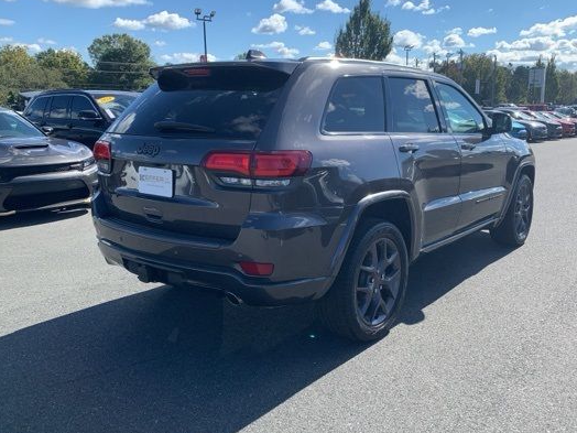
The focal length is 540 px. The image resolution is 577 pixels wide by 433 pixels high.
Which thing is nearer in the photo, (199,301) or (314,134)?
(314,134)

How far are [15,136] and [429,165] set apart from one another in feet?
20.7

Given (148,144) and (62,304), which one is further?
(62,304)

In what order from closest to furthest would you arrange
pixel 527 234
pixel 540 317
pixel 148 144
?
pixel 148 144
pixel 540 317
pixel 527 234

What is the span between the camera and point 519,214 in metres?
5.97

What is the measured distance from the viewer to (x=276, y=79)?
319cm

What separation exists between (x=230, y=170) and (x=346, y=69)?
112 cm

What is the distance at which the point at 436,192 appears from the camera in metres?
4.17

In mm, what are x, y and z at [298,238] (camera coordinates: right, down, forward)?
(58, 120, 2993)

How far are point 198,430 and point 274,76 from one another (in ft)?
6.43

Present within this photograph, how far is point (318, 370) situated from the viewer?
129 inches

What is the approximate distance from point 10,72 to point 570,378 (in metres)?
83.6

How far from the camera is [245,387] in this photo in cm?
311

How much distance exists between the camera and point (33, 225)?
7166 millimetres

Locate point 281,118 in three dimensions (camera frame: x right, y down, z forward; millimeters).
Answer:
(-39, -546, 3025)

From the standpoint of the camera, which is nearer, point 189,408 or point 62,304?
point 189,408

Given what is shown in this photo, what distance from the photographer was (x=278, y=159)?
2.92 m

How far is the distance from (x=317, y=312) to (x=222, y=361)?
26.2 inches

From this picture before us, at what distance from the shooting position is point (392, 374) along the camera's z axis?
323 centimetres

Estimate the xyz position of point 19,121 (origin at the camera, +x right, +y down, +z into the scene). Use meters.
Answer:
(-4.07, -1.44, 8.40)

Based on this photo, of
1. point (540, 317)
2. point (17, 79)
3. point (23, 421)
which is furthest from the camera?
point (17, 79)

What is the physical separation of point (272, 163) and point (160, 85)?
1293mm

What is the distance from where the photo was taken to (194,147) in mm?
3127
